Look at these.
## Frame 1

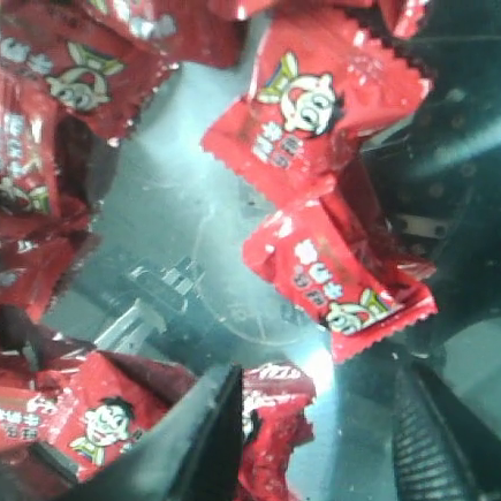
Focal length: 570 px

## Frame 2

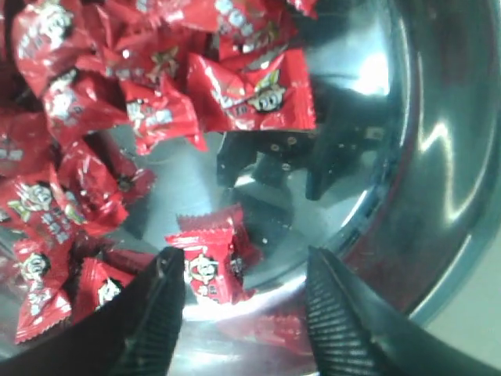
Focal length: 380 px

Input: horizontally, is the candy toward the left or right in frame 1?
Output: right
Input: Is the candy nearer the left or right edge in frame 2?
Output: left
